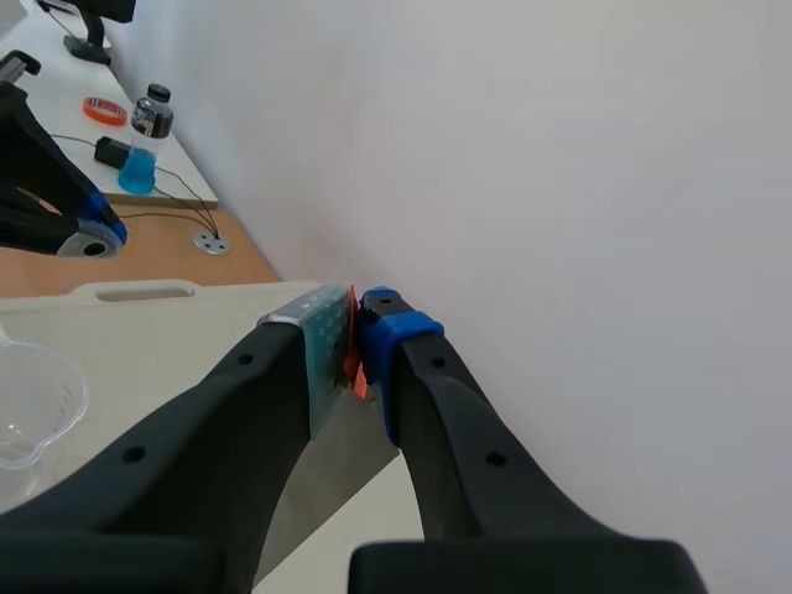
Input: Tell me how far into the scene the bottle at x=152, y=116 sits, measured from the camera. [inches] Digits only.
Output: 35.2
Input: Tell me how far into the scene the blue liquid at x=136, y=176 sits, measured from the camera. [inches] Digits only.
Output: 38.2
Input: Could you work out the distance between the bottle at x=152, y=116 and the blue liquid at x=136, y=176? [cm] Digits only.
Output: 13.9
